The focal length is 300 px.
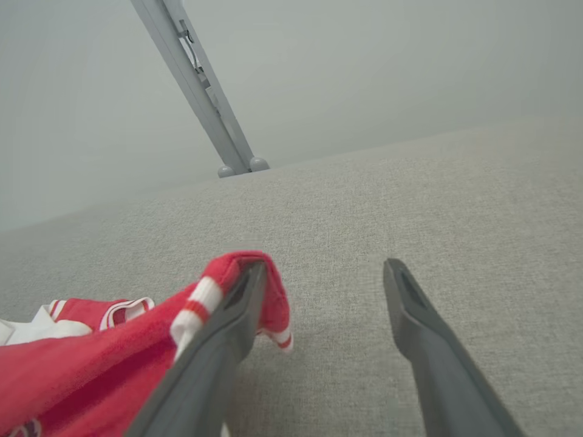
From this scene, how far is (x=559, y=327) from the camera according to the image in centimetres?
12.8

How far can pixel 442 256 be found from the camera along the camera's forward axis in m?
0.18

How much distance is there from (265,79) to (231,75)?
0.206 feet

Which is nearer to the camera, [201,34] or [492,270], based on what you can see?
[492,270]

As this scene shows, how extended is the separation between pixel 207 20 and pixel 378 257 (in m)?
0.51

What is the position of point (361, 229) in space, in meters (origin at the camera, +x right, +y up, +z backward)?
(0.052, -0.008, -0.220)

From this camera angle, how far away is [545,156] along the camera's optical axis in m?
0.23

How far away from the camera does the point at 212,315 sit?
8.4 centimetres

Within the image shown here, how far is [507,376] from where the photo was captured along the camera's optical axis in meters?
0.12

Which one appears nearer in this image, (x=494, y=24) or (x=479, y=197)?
(x=479, y=197)

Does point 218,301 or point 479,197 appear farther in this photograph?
point 479,197

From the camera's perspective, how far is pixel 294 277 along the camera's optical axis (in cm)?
20.3

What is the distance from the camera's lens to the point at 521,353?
4.92 inches

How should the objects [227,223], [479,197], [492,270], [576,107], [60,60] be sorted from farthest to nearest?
[60,60]
[576,107]
[227,223]
[479,197]
[492,270]

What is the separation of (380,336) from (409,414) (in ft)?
0.13

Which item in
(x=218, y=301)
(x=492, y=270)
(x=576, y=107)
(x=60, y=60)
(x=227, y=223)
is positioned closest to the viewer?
(x=218, y=301)

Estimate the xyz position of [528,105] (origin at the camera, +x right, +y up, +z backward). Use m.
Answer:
(0.404, 0.196, -0.489)

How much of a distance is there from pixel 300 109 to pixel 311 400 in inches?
20.87

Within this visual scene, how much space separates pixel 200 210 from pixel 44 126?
2.016ft

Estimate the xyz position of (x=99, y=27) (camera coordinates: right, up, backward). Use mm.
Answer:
(-318, 317, -542)

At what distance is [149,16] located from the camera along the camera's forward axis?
520 millimetres

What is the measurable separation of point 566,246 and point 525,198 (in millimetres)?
49

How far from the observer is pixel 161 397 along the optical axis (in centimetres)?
6.0
